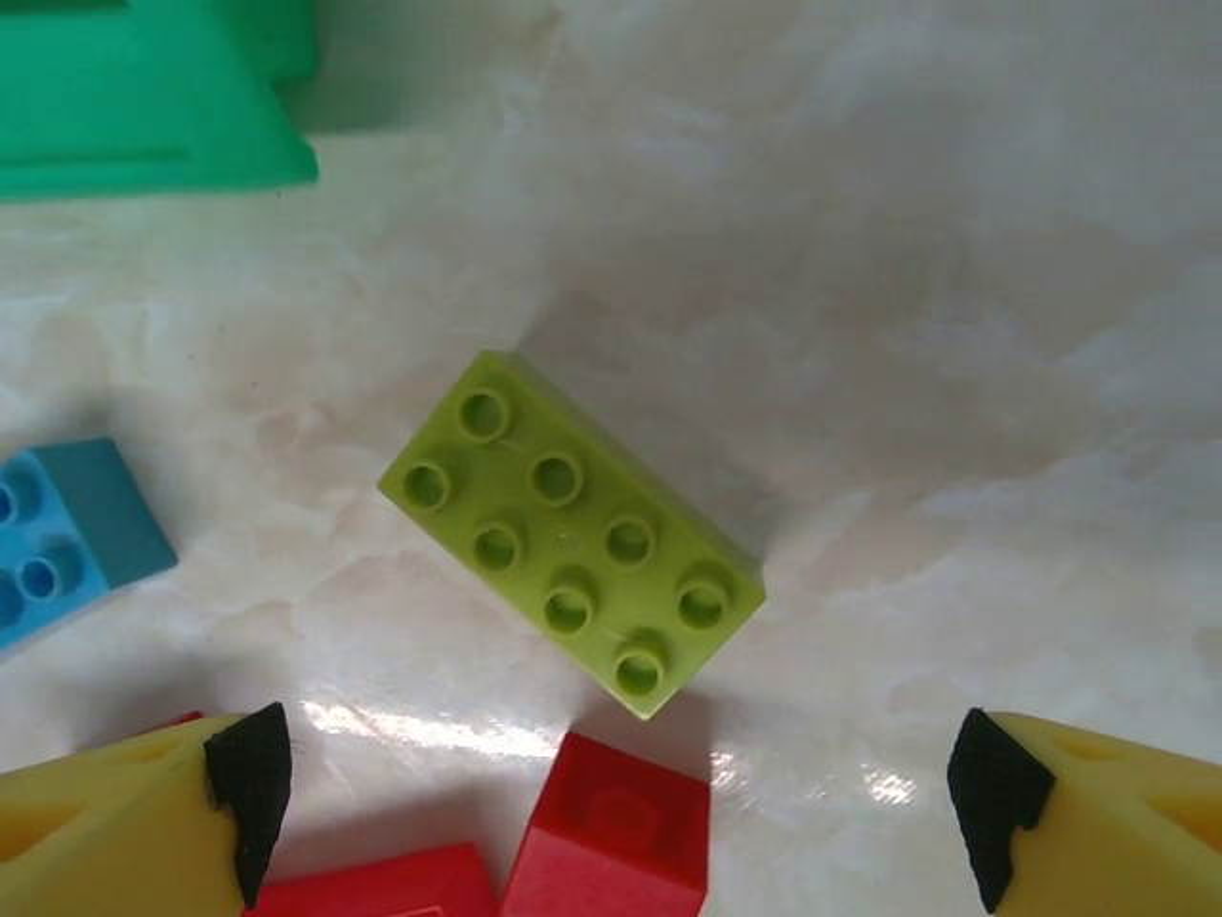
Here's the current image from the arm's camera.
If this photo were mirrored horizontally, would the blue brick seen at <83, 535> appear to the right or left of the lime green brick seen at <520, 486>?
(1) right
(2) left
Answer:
1
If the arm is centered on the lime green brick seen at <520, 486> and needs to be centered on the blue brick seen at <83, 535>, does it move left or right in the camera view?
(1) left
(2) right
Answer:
1
